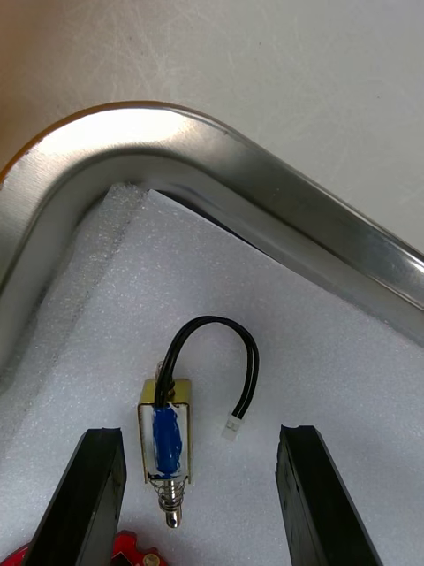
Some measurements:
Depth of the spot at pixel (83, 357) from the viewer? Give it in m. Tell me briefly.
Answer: Estimated at 0.114 m.
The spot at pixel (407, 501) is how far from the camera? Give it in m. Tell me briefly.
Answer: Roughly 0.135 m from the viewpoint.
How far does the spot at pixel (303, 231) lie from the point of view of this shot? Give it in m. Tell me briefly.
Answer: The depth is 0.084 m.
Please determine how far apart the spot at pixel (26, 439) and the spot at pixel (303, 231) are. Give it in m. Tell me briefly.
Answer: roughly 0.115 m
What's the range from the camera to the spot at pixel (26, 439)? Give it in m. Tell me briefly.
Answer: The spot at pixel (26, 439) sits about 0.119 m away.
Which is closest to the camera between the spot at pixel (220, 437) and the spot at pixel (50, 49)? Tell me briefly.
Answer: The spot at pixel (50, 49) is the nearer one.
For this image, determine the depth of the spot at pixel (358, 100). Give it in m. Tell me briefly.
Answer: About 0.108 m from the camera.
